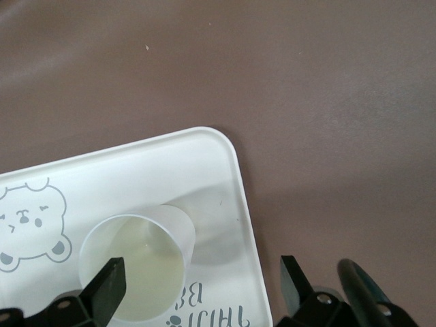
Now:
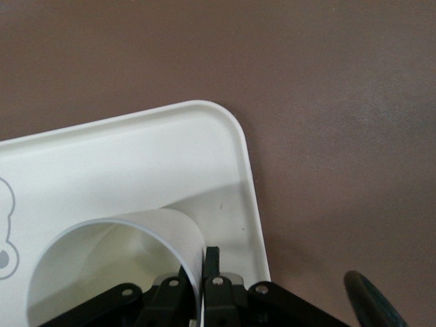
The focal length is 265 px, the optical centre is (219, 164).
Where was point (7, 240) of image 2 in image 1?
[62, 234]
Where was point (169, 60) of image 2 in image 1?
[177, 95]
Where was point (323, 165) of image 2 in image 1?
[295, 170]
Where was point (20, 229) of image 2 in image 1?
[71, 225]
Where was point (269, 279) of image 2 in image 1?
[257, 255]
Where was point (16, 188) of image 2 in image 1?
[66, 195]
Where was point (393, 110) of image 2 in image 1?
[346, 128]
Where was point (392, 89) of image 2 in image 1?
[345, 112]
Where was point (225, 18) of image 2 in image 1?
[218, 61]
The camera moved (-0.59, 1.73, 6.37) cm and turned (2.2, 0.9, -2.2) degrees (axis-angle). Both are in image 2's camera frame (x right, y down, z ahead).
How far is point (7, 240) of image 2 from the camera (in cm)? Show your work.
Same point in image 1: (62, 234)
Lens distortion: small
Corrected for the turn = (62, 234) rotated by (-2.2, -0.9, 2.2) degrees = (52, 239)
Disparity in x = 52 − 7 = 45 px
Pixels from centre = 52 − 219 = -167 px
Depth = (focal length × move right − pixels from centre × move ahead) ÷ disparity = (265 × (-0.59) − (-167) × 6.37) ÷ 45 = (-156.35 − (-1063.79)) ÷ 45 = 907.44 ÷ 45 = 20.2 cm
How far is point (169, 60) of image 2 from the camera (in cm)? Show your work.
Same point in image 1: (177, 95)
Lens distortion: small
Corrected for the turn = (177, 95) rotated by (-2.2, -0.9, 2.2) degrees = (176, 104)
Disparity in y = 104 − 60 = 44 px
Pixels from centre = 104 − 164 = -60 px
Depth = (focal length × move down − pixels from centre × move ahead) ÷ disparity = (265 × 1.73 − (-60) × 6.37) ÷ 44 = (458.45 − (-382.2)) ÷ 44 = 840.65 ÷ 44 = 19.1 cm
